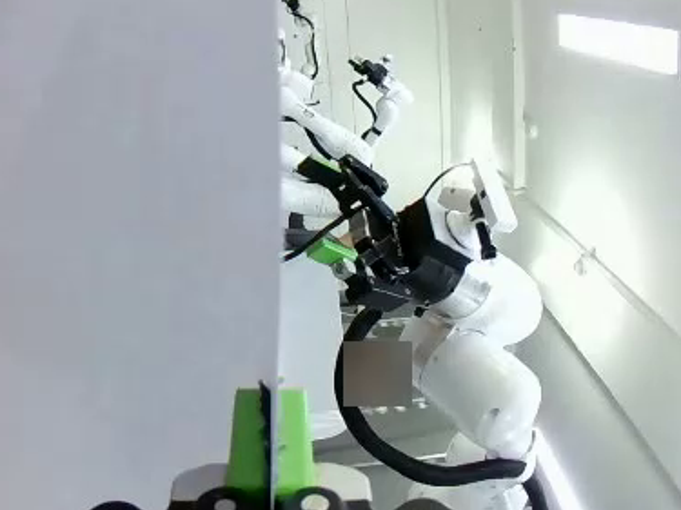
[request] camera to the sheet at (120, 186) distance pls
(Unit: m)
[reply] 0.16
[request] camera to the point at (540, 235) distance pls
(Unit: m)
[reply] 3.77
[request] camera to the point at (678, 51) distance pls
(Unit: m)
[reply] 2.24
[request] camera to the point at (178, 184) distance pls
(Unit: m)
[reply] 0.16
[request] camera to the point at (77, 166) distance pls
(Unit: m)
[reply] 0.17
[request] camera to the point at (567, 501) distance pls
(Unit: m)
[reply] 3.51
